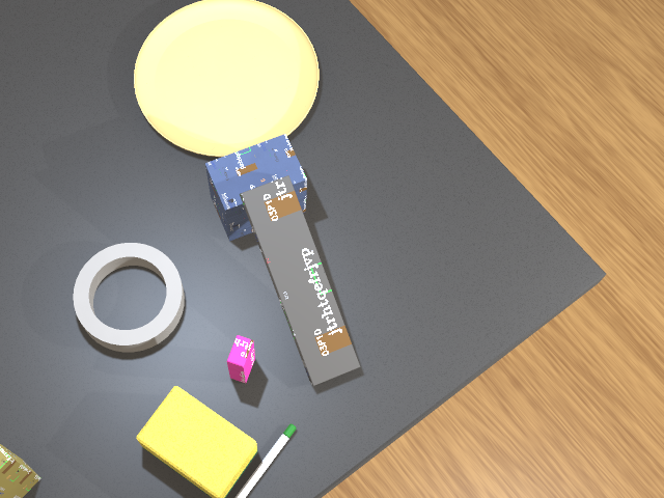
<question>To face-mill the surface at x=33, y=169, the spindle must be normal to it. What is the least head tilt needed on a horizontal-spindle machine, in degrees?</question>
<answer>90</answer>
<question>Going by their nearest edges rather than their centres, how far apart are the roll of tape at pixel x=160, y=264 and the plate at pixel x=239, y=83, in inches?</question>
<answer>4.6</answer>
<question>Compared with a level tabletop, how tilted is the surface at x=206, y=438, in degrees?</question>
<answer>0</answer>
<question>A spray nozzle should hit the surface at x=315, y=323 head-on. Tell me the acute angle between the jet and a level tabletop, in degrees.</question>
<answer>66</answer>
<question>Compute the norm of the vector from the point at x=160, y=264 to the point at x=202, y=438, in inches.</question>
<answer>7.2</answer>
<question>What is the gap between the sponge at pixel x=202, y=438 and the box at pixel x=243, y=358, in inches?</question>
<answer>1.6</answer>
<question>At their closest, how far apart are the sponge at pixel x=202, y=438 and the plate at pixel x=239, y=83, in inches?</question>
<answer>9.9</answer>
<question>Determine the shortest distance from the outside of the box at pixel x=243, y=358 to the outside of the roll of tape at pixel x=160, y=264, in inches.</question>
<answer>2.7</answer>
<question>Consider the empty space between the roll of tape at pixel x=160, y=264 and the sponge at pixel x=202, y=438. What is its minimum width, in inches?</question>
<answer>2.2</answer>
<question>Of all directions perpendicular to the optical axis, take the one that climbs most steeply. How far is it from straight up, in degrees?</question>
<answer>68</answer>
